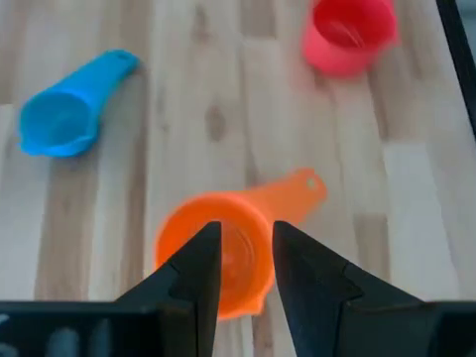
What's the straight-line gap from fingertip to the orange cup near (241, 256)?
Right now, the orange cup near (241, 256) is 12.4 cm from the gripper tips.
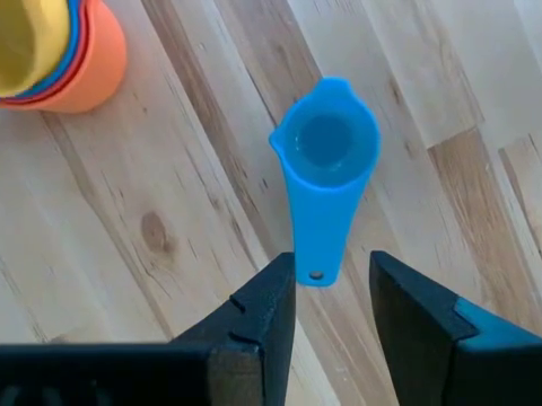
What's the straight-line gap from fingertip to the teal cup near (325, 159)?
Right now, the teal cup near (325, 159) is 13.8 cm from the gripper tips.
